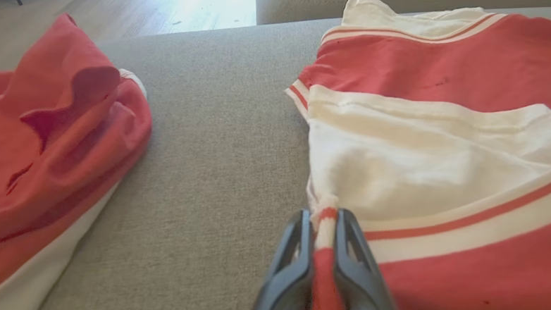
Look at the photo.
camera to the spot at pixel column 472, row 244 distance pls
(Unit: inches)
From the lens, the spot at pixel column 472, row 244 is about 4.5 inches away.
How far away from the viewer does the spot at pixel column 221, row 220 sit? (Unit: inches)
The spot at pixel column 221, row 220 lies at roughly 6.7 inches from the camera.
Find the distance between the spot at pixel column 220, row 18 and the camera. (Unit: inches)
The distance between the lens and the spot at pixel column 220, row 18 is 50.6 inches.
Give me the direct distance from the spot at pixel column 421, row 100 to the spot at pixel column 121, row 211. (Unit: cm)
The Euclidean distance from the spot at pixel column 421, row 100 to the spot at pixel column 121, row 211 measures 17.6 centimeters.
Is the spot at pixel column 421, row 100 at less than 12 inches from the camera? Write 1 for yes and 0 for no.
1
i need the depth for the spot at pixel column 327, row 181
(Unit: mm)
The z-distance from the camera to the spot at pixel column 327, row 181 is 130 millimeters.
